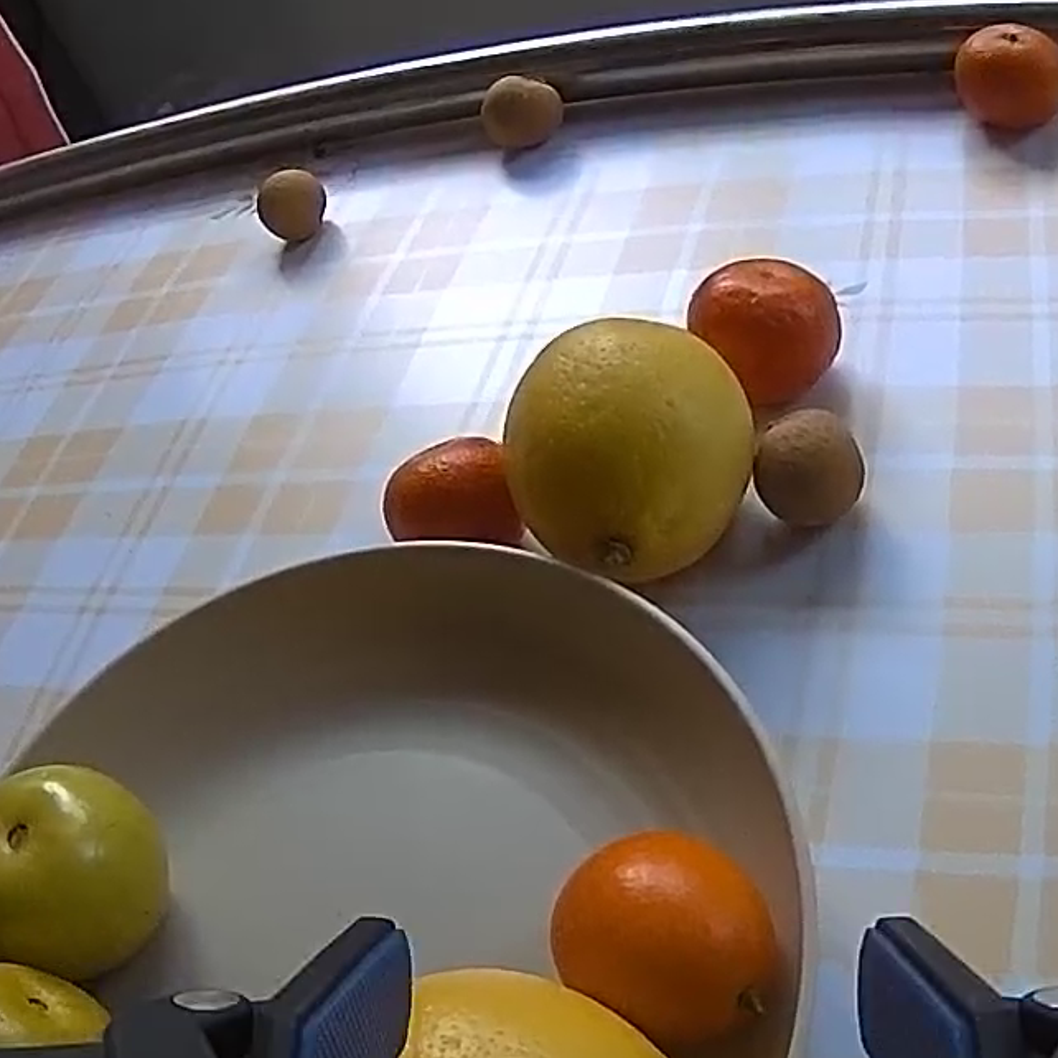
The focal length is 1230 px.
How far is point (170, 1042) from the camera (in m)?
0.087
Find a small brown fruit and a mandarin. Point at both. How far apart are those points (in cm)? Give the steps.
Small brown fruit: pixel (811, 468), depth ≈ 26.3 cm
Mandarin: pixel (663, 933), depth ≈ 18.9 cm
Offset in the image plane ≈ 9.0 cm
Depth offset = 26.3 - 18.9 = 7.4 cm
Straight-line distance = √(offset in the image plane² + depth offset²) = √(9.0² + 7.4²) = 11.7 cm
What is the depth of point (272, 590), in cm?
27.5
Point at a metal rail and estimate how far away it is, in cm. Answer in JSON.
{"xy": [800, 40], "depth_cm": 39.2}
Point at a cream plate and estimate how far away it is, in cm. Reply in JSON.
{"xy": [404, 740], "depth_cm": 26.8}
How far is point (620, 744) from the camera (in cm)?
24.8
